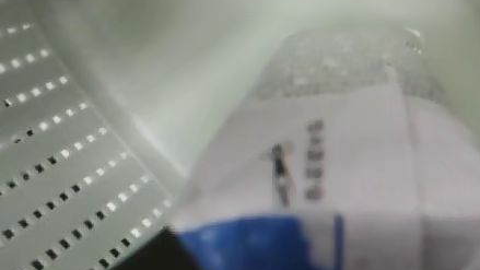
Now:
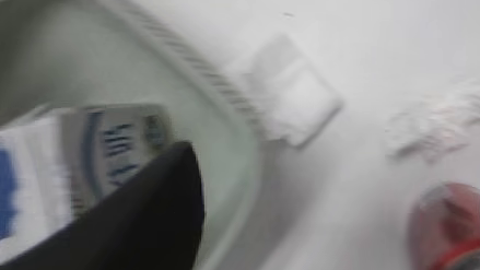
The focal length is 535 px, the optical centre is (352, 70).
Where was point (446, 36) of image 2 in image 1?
out of view
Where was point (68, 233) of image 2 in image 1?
on the gripper
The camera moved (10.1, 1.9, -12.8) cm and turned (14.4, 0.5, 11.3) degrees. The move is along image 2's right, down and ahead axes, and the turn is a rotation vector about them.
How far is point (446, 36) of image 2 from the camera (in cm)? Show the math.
Match in image 1: out of view, so can't triangulate
Estimated depth ≈ 33.1 cm
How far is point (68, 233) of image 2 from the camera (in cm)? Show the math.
Match in image 1: it moves with the camera, so can't triangulate
Estimated depth ≈ 8.2 cm
